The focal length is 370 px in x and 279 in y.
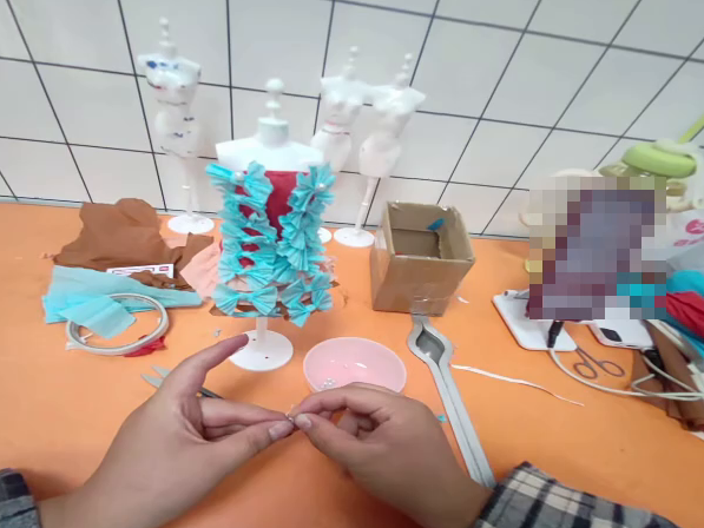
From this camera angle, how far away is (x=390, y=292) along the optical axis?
399 millimetres

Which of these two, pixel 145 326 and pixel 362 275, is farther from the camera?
pixel 362 275

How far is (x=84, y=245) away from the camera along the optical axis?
16.36 inches

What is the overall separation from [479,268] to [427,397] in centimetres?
29.3

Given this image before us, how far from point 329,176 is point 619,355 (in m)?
0.43

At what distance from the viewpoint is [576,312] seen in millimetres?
410

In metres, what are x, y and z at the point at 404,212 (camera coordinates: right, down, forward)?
(0.061, -0.079, 0.484)

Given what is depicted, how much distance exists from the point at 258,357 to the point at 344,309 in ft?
0.43

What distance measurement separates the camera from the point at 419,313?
431 mm

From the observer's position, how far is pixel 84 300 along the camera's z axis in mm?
336

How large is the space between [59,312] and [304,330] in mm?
235

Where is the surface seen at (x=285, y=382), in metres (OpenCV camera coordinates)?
(-0.061, 0.142, 0.312)

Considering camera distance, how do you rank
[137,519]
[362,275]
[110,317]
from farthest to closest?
1. [362,275]
2. [110,317]
3. [137,519]

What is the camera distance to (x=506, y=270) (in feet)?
1.80

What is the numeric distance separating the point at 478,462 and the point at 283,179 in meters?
0.30

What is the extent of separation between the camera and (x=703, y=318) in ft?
1.33

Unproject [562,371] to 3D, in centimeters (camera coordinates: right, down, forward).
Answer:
(21.8, 14.9, 37.9)

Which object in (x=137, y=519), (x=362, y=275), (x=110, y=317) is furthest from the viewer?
(x=362, y=275)

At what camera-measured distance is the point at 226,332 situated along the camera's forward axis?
13.96 inches

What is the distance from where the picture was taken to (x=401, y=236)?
503mm

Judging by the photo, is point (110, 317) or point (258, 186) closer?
point (258, 186)

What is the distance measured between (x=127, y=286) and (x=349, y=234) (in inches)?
12.39
